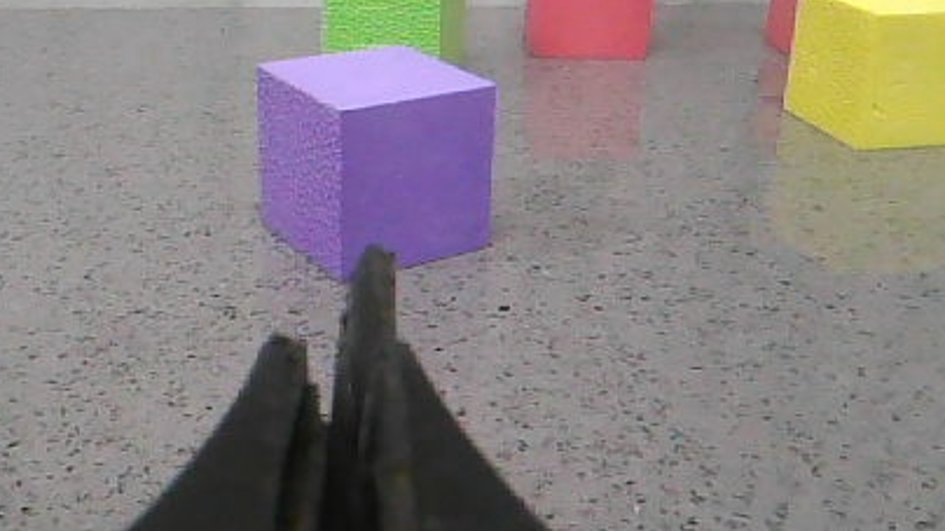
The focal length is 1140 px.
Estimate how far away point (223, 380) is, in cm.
31.7
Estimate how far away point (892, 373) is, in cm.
32.2
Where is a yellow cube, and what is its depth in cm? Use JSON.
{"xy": [899, 61], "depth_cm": 48.1}
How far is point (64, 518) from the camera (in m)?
0.262
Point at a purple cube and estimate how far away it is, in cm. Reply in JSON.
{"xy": [375, 139], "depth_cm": 36.1}
